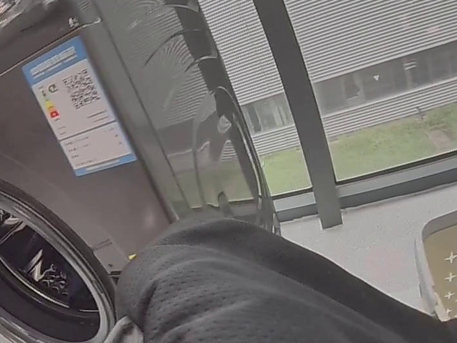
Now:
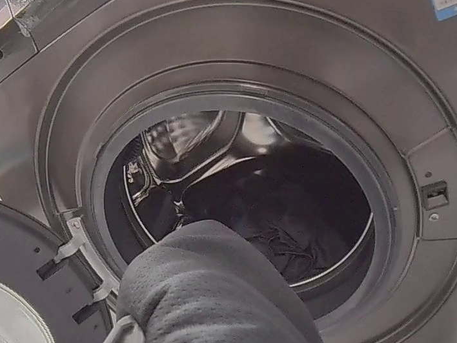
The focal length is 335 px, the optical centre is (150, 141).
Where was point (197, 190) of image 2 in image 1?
hidden
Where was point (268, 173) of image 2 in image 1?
hidden
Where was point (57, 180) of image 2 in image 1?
out of view
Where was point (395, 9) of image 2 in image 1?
[52, 165]
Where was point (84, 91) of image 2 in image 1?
out of view
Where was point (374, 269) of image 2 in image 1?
[104, 317]
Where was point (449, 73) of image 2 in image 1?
[97, 209]
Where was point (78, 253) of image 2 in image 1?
out of view
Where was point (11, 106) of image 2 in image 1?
out of view
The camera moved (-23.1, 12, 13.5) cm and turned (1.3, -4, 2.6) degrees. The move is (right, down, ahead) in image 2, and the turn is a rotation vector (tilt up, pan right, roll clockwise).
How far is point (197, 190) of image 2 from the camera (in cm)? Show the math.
Match in image 1: hidden, so can't triangulate
Depth by eye ≈ 66.2 cm
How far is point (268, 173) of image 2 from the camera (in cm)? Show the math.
Match in image 1: hidden, so can't triangulate
Depth by eye ≈ 55.2 cm
